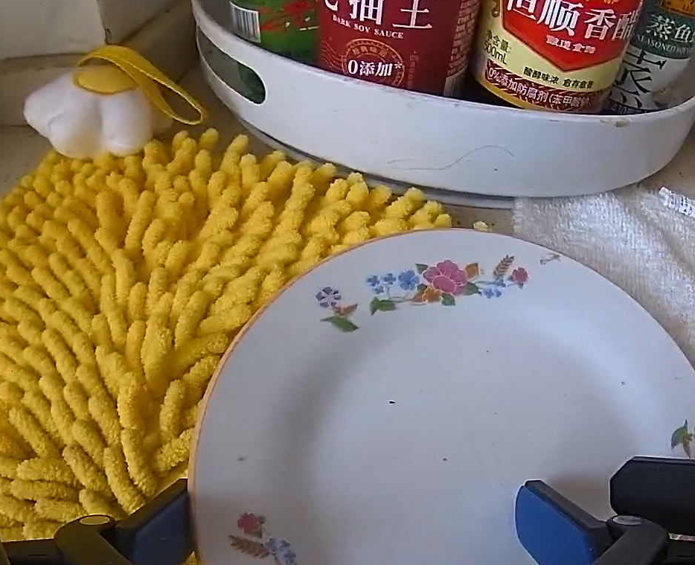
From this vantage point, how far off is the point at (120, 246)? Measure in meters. about 0.206m
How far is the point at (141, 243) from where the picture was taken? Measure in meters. about 0.206m
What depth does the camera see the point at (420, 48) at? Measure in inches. about 7.3in
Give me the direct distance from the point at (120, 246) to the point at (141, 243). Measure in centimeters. about 0.9cm
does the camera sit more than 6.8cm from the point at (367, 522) yes
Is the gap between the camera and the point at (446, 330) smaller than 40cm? yes
